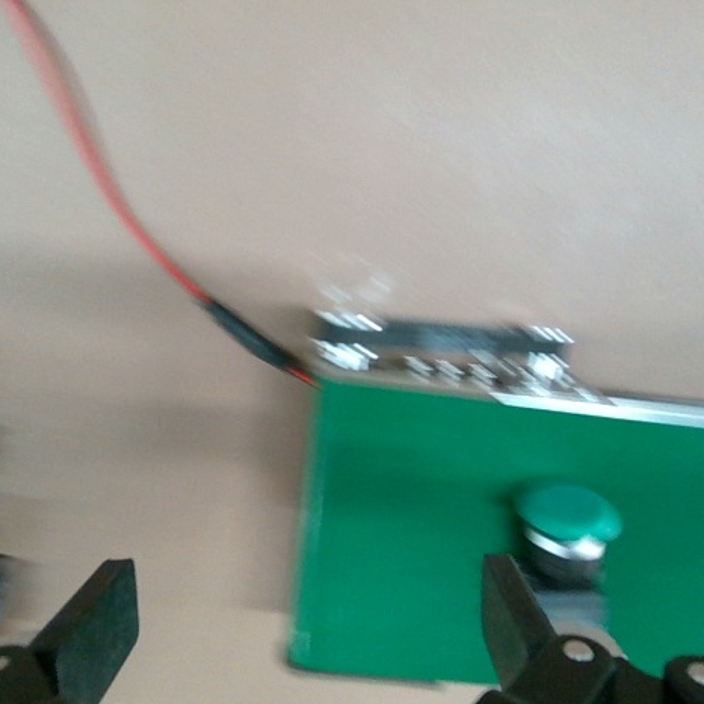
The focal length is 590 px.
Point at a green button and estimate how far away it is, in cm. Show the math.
Location: (564, 511)
Edge pixels: (517, 510), (616, 513)
Size in the image = √((616 - 517)² + (513 - 510)²) = 99 px
Actual size ≈ 4.5 cm
Distance from the camera = focal length · actual size / size in the image = 590 · 4.5 / 99 = 26.8 cm
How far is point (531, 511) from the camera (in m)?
0.264
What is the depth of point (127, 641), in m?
0.143
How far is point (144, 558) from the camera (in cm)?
34.7
